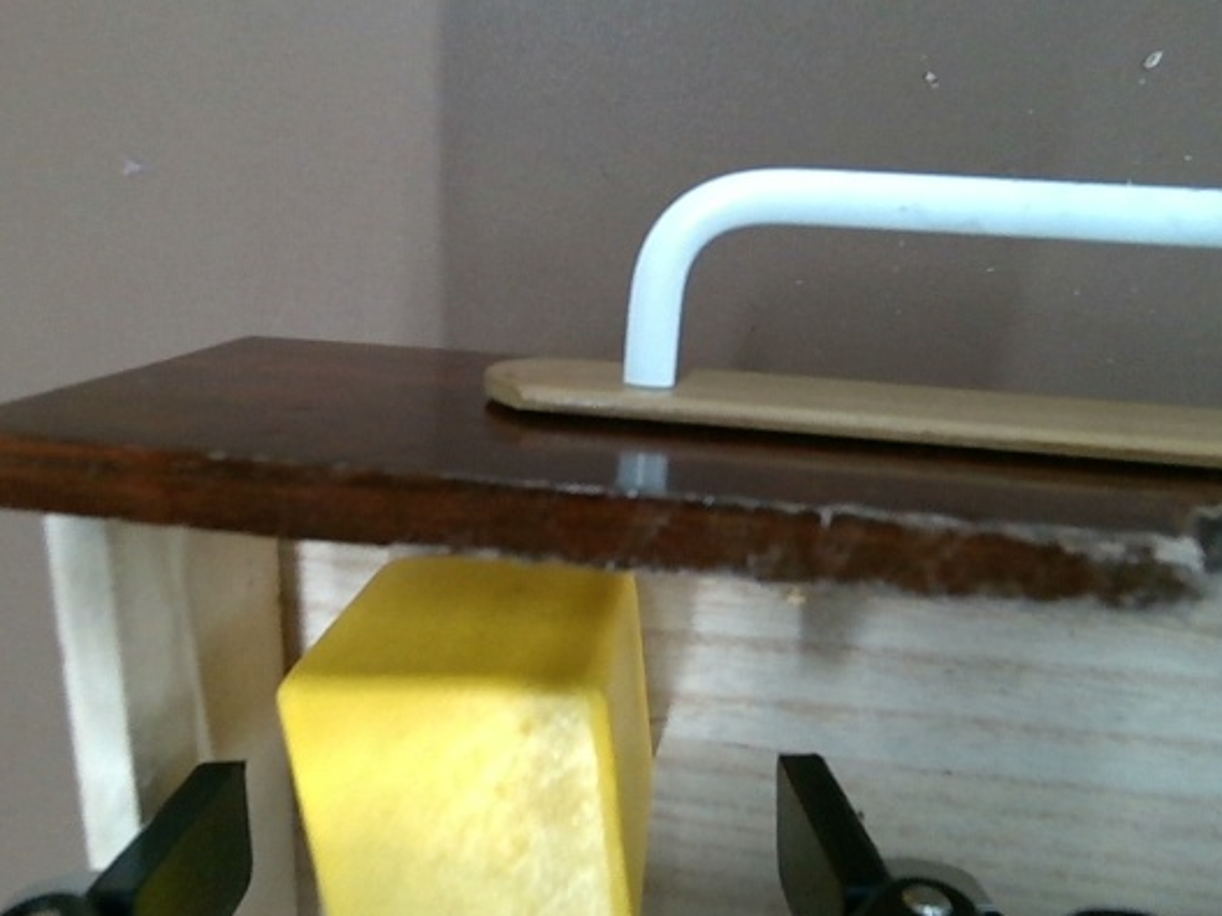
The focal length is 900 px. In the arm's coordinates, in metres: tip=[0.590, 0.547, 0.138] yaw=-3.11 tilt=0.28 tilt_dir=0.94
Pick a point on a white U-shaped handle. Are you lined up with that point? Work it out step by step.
White U-shaped handle: pixel (940, 223)
Spot straight below the gripper: (514, 773)
Error right in the picture ≈ 0.062 m
Error up in the picture ≈ 0.099 m
Picture right, in the arm's axes = (cos(yaw), sin(yaw)) = (cos(-3.11), sin(-3.11)) = (-1.000, -0.032)
Picture up, in the arm's axes = (-sin(yaw), cos(yaw)) = (0.032, -1.000)
Move = error right · picture right + error up · picture up = 0.062 · (-1.000, -0.032) + 0.099 · (0.032, -1.000) = (-0.059, -0.101) m
New position = tip + move = (0.590, 0.547) + (-0.059, -0.101) = (0.531, 0.446) m
Length of the move = √((-0.059)² + (-0.101)²) = 0.117 m
Lined up (within 0.02 m)? 0.117 ≥ 0.02, so no
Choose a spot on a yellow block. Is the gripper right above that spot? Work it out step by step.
Yellow block: pixel (474, 757)
Spot straight below the gripper: (514, 773)
Error right in the picture ≈ 0.003 m
Error up in the picture ≈ 0.028 m
Picture right, in the arm's axes = (cos(yaw), sin(yaw)) = (cos(-3.11), sin(-3.11)) = (-1.000, -0.032)
Picture up, in the arm's axes = (-sin(yaw), cos(yaw)) = (0.032, -1.000)
Move = error right · picture right + error up · picture up = 0.003 · (-1.000, -0.032) + 0.028 · (0.032, -1.000) = (-0.002, -0.028) m
New position = tip + move = (0.590, 0.547) + (-0.002, -0.028) = (0.588, 0.519) m
Length of the move = √((-0.002)² + (-0.028)²) = 0.028 m
Lined up (within 0.02 m)? 0.028 ≥ 0.02, so no
